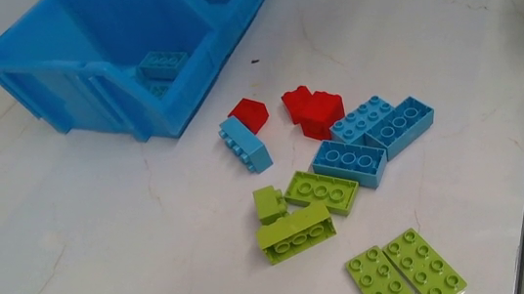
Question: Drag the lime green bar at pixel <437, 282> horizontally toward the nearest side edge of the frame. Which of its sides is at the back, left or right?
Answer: left

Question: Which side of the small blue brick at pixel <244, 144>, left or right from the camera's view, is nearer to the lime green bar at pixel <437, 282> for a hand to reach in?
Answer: right

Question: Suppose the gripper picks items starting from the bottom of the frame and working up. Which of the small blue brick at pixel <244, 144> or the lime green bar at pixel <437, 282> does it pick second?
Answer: the small blue brick

